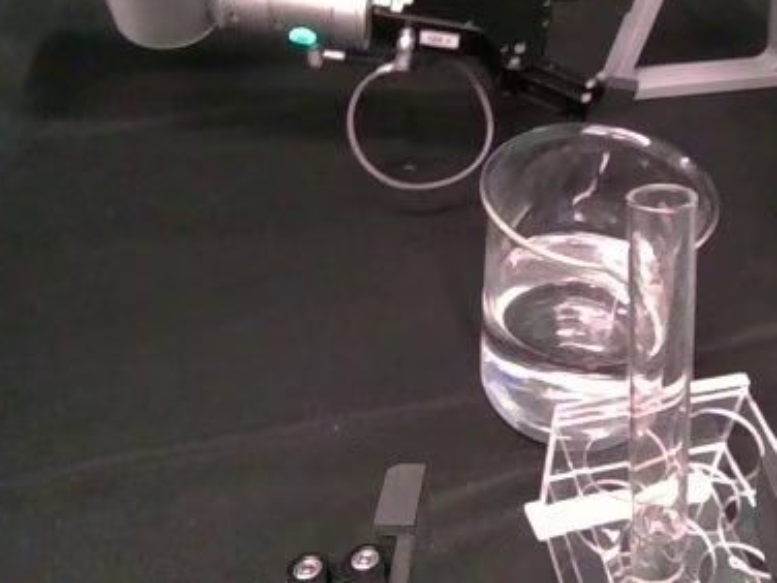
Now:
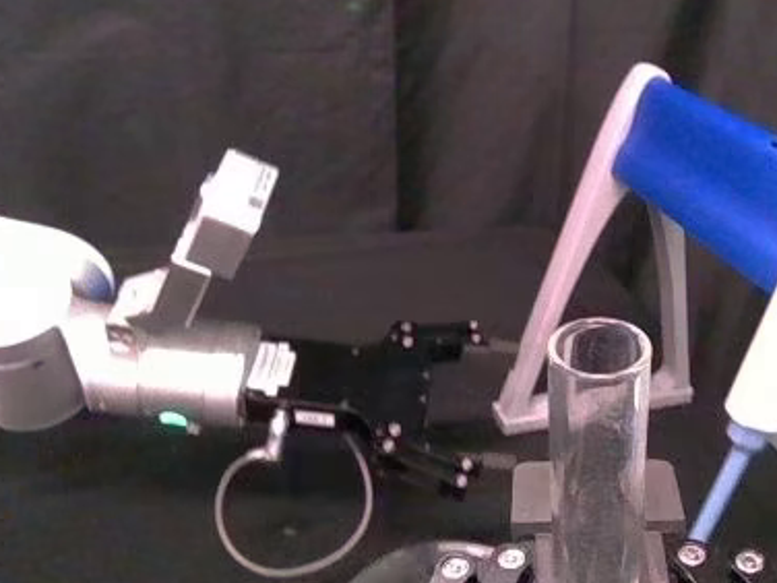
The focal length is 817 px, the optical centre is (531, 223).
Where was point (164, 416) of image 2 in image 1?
[294, 33]
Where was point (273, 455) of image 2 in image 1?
[403, 67]
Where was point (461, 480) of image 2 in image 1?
[586, 97]
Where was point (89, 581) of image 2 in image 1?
[233, 196]
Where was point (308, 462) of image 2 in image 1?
[423, 114]
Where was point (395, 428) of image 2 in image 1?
[520, 47]
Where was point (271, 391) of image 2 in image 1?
[397, 8]
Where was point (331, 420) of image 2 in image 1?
[455, 41]
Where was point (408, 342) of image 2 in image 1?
out of view
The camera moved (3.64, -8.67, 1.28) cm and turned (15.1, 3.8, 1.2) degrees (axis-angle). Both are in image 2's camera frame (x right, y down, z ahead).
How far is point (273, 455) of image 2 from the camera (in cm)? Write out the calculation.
Same point in image 1: (403, 67)
Lens distortion: small
Without the rotation = (403, 67) rotated by (-15.1, -3.8, -1.2) degrees = (348, 287)
Disparity in y = 287 - 455 = -168 px
Pixels from centre = 287 - 223 = 64 px
Depth = (focal length × move down - pixels from centre × move ahead) / disparity = (817 × (-8.67) - 64 × 1.28) / (-168) = (-7083.39 - 81.92) / (-168) = -7165.31 / (-168) = 42.7 cm
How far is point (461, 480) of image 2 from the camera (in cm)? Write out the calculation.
Same point in image 1: (586, 97)
Lens distortion: small
Without the rotation = (586, 97) rotated by (-15.1, -3.8, -1.2) degrees = (531, 313)
Disparity in y = 313 - 480 = -167 px
Pixels from centre = 313 - 223 = 90 px
Depth = (focal length × move down - pixels from centre × move ahead) / disparity = (817 × (-8.67) - 90 × 1.28) / (-167) = (-7083.39 - 115.2) / (-167) = -7198.59 / (-167) = 43.1 cm
